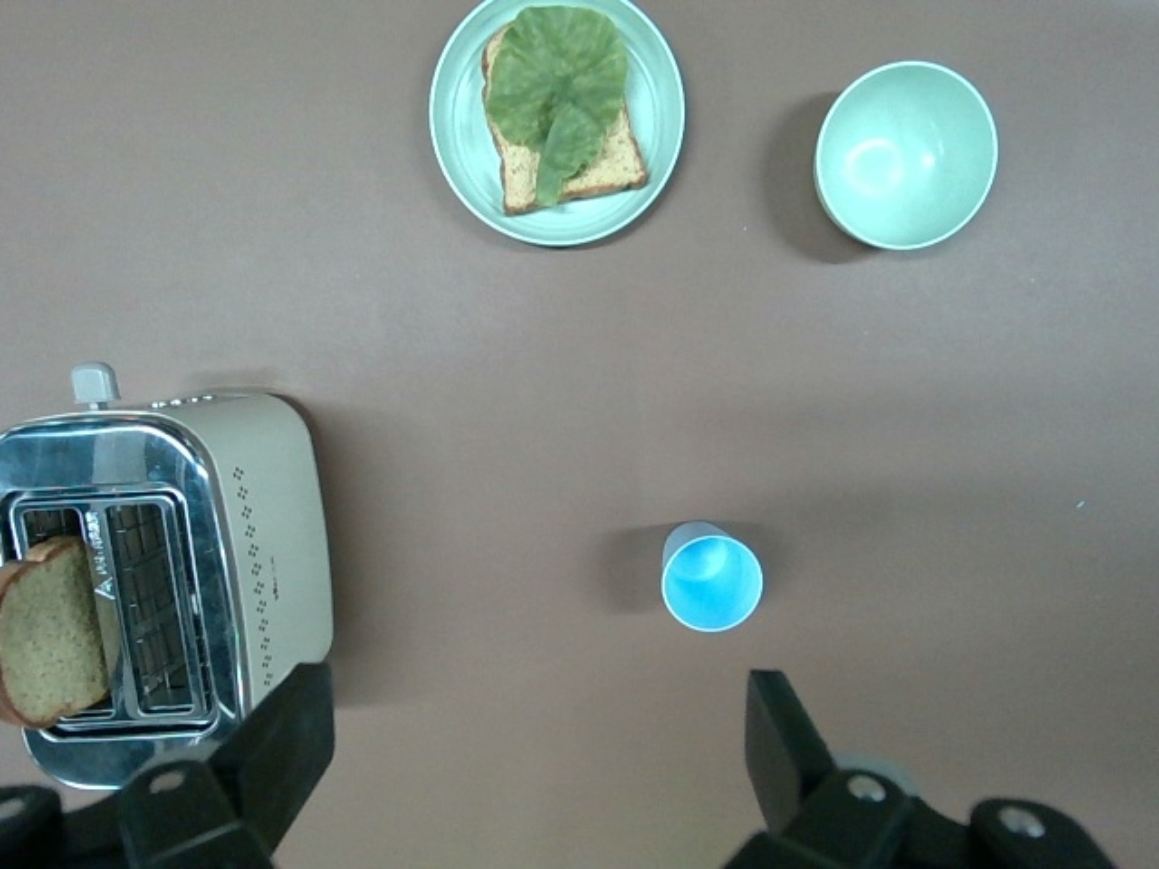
Hey, how wide's the pale green bowl, in mm? Format: JSON Answer: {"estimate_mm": 133}
Range to the pale green bowl, in mm? Format: JSON Answer: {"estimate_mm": 553}
What is the depth value of the blue cup at pixel (710, 578), in mm? Format: JSON Answer: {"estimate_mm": 604}
Using depth, how far is the blue cup at pixel (710, 578) from the pale green bowl at pixel (908, 143), in mm? Format: JSON Answer: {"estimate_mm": 388}
